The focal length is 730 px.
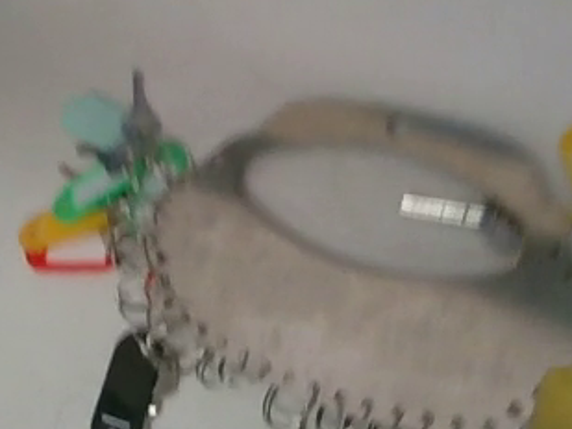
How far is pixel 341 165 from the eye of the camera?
1.002 feet

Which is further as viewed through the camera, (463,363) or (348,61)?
(348,61)

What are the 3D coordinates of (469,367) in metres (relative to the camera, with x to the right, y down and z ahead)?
(0.062, 0.052, 0.266)

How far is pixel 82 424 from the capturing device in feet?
0.965

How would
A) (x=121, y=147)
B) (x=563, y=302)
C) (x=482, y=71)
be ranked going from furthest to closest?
(x=121, y=147)
(x=482, y=71)
(x=563, y=302)

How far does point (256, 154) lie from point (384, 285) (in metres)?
0.079

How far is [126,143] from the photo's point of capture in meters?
0.333

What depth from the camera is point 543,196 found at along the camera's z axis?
28.1cm

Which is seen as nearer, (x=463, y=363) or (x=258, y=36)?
(x=463, y=363)

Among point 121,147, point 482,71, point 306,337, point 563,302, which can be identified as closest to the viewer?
point 563,302

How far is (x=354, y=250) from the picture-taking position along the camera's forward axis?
0.959ft

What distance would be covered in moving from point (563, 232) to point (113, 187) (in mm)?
181

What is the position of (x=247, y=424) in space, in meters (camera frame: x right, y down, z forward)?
(-0.015, 0.077, 0.279)

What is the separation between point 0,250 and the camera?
1.090 ft

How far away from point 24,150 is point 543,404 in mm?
302

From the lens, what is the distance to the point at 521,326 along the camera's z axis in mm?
265

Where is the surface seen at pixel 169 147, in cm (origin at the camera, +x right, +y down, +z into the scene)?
(-5.3, -3.1, 32.8)

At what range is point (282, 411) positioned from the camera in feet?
0.912

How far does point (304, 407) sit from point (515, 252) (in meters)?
0.095

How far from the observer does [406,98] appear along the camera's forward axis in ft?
1.011

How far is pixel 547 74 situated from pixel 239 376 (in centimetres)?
16.9

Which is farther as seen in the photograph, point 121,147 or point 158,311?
point 121,147
